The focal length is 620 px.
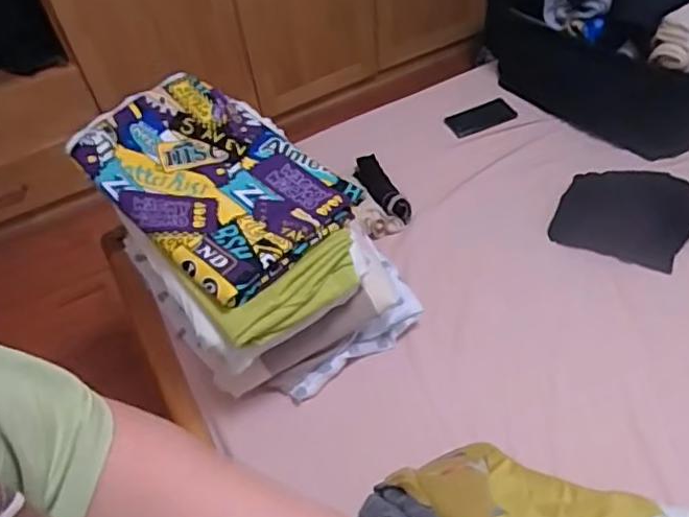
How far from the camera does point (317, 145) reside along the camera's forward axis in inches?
52.52

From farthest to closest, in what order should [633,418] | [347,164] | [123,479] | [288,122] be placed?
1. [288,122]
2. [347,164]
3. [633,418]
4. [123,479]

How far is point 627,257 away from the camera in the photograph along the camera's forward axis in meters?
1.133

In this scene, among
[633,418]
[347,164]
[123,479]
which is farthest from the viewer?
[347,164]

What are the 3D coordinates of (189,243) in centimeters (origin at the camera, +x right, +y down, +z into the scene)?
(-21.4, -2.0, 86.3)

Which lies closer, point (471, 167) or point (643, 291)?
point (643, 291)

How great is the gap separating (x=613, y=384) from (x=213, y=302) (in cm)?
73.1

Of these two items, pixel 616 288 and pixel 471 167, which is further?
pixel 471 167

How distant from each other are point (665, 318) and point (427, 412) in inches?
18.00

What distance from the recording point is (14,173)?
67.90 inches

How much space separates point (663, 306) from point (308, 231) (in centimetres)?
66.7

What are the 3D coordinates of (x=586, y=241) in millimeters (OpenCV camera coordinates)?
(456, -32, 1162)

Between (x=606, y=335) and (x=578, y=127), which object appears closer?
(x=606, y=335)

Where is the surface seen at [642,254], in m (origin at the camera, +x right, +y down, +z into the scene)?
(0.547, -0.008, 1.128)

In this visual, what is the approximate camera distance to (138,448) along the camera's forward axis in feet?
1.208

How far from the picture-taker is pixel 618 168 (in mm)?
1235

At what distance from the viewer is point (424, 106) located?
4.637 ft

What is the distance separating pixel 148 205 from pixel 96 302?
105.8cm

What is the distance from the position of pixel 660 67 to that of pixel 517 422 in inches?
28.44

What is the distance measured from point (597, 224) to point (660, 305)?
0.606 ft

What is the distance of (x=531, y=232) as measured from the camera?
3.879ft

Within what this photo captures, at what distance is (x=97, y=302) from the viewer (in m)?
1.846

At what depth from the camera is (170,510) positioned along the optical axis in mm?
351
